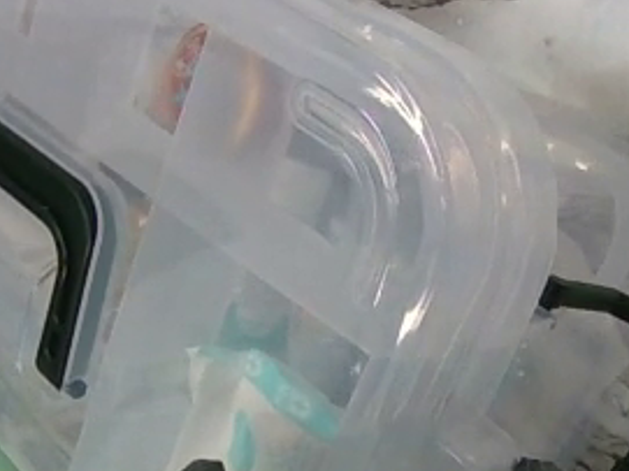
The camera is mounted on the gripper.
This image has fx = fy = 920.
> closer to camera: the spot at (479, 182) or the spot at (19, 307)?
the spot at (479, 182)
> closer to camera: the spot at (523, 177) or the spot at (131, 17)?
the spot at (523, 177)
> Using depth, how far is the spot at (131, 17) from the spot at (19, 307)?
~0.063 metres
> Say the depth of the spot at (432, 467).
~0.136 metres
